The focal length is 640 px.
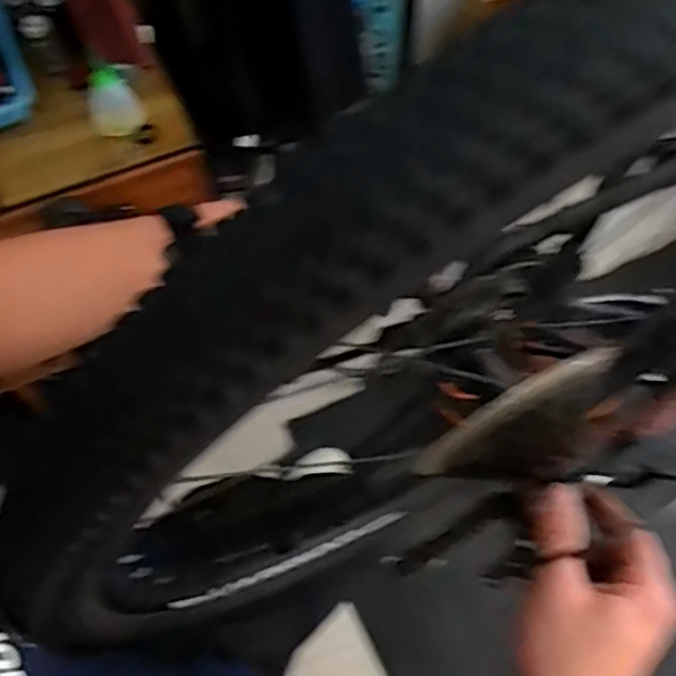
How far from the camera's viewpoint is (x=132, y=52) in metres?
1.007

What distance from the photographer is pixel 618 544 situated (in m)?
0.390

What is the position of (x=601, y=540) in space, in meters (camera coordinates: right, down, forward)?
(0.153, 0.118, 0.394)

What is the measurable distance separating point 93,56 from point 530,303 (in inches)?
33.27

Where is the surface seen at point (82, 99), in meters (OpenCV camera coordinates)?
(-0.421, -0.394, 0.995)

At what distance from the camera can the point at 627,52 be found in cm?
15.0

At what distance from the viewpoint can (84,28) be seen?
95.8 centimetres

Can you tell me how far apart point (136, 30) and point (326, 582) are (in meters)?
0.871

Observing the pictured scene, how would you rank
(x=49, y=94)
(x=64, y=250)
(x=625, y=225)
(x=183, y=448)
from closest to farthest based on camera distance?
(x=183, y=448)
(x=64, y=250)
(x=625, y=225)
(x=49, y=94)

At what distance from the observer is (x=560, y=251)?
47.5 cm

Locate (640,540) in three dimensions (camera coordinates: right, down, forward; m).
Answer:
(0.171, 0.115, 0.386)

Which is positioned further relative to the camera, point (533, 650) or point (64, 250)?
point (64, 250)

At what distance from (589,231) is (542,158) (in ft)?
1.124

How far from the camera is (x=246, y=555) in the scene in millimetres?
588

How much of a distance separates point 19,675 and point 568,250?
0.419 metres

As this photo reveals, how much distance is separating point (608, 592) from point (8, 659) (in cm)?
30.3

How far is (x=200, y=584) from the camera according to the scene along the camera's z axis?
0.503 metres

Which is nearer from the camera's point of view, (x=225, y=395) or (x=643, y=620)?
(x=225, y=395)

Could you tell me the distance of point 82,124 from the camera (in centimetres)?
99.7

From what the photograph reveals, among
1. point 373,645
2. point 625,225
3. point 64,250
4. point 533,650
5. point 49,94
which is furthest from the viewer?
point 373,645

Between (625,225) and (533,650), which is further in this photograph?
(625,225)

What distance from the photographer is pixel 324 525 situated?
0.650 meters

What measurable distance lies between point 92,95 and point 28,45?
0.746 ft
